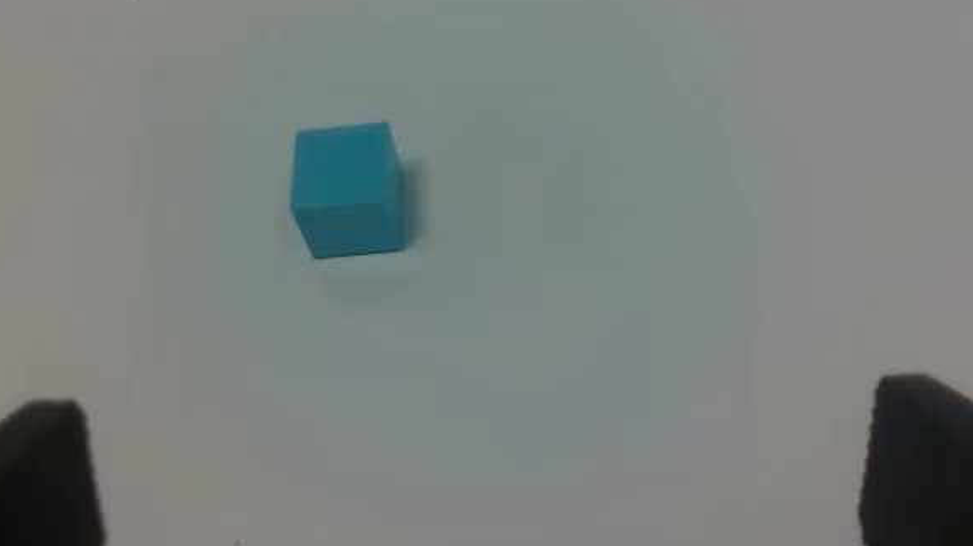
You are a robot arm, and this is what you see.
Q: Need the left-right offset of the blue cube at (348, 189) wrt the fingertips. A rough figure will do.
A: Left: 4 cm.
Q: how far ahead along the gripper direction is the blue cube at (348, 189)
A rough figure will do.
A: 27 cm.
